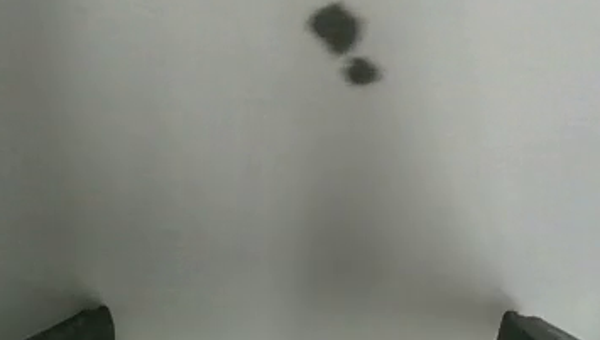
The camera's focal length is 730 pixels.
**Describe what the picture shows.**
A plain, softly shadowed grey surface with two dark blurry spots near the top, and the dark tips of a gripper at the bottom left and bottom right corners.

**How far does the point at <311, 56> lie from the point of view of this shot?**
14.2 cm

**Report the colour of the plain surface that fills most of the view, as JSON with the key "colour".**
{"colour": "grey"}

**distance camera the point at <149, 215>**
14.3 cm

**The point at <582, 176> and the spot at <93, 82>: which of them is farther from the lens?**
the point at <582, 176>

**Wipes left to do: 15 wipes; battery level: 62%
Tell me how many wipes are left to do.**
There are 15 wipes left to do.

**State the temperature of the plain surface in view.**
I can't tell the temperature of the surface from a photo.

